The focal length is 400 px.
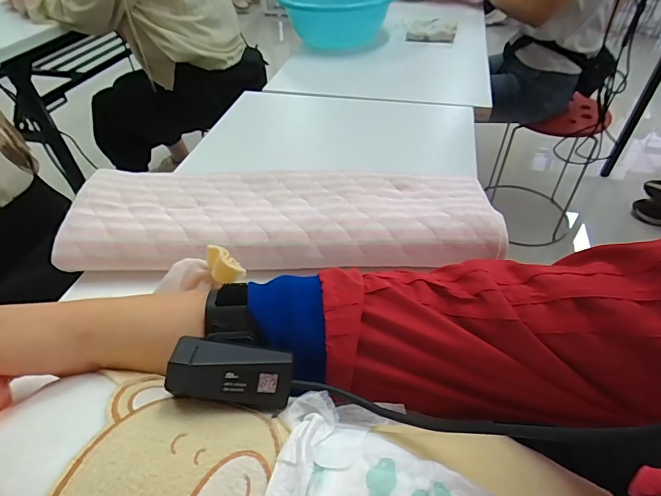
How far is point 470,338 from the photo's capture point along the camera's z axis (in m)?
0.246

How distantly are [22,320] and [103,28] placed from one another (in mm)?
1097

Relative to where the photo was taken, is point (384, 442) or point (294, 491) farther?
point (384, 442)

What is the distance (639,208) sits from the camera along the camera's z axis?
1581mm

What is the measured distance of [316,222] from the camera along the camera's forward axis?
39.3 centimetres

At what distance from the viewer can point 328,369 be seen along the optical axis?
0.257 m

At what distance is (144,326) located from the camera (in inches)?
10.20

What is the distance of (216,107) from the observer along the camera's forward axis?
3.915 ft

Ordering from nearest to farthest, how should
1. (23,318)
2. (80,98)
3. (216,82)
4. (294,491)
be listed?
(294,491)
(23,318)
(216,82)
(80,98)

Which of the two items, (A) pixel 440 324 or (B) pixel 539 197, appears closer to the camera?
(A) pixel 440 324

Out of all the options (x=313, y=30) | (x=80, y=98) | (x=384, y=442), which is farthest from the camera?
(x=80, y=98)

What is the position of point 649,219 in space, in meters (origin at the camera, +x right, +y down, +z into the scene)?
(1.260, -0.114, 1.583)

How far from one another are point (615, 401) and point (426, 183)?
27.8cm

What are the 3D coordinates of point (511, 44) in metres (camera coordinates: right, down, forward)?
(0.564, -0.633, 1.251)

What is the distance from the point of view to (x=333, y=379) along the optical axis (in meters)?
0.258

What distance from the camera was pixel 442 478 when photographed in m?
0.191

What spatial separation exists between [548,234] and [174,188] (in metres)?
1.451

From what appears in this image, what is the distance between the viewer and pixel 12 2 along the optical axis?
1108mm

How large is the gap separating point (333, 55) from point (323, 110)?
0.650 feet

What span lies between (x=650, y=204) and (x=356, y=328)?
1.821 m

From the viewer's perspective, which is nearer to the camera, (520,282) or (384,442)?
(384,442)

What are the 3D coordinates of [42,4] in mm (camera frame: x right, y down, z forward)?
(-766, -646, 1068)

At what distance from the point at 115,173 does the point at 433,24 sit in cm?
78.8
